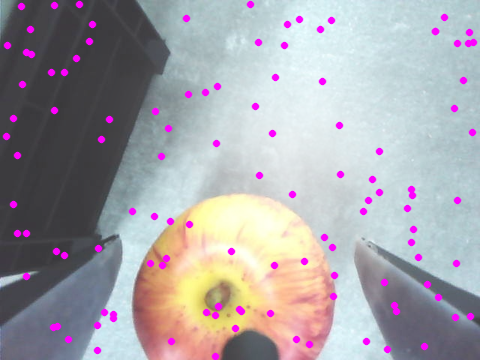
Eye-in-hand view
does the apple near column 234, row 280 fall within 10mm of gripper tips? nope
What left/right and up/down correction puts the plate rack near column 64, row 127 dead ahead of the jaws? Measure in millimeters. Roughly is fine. 70mm left / 43mm up
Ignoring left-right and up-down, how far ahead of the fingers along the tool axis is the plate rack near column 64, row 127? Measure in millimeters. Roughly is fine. 15mm
